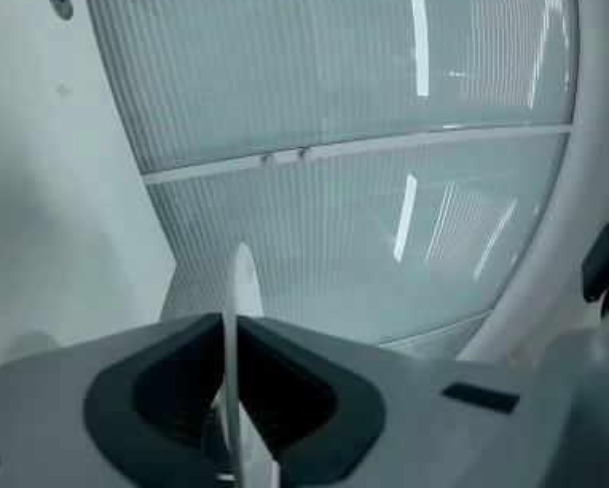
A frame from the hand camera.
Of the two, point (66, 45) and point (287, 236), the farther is point (287, 236).
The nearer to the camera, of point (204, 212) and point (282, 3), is point (282, 3).
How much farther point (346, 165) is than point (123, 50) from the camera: 33 cm.
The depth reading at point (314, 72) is 50 cm.
